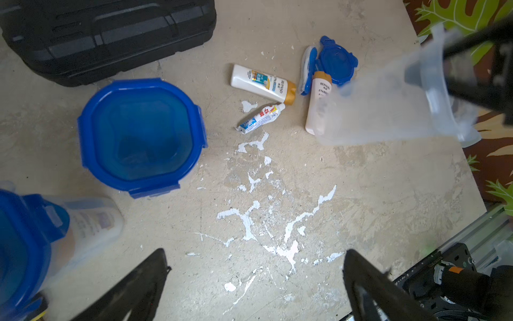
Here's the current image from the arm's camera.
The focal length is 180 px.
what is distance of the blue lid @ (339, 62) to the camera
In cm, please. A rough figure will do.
Roughly 39cm.
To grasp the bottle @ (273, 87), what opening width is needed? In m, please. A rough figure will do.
Something like 0.04m.
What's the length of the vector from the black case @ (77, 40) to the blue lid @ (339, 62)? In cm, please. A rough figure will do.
They're about 44cm apart.
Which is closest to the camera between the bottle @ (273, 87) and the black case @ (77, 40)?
The black case is the nearer one.
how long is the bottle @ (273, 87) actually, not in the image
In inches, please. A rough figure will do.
Probably 5in.
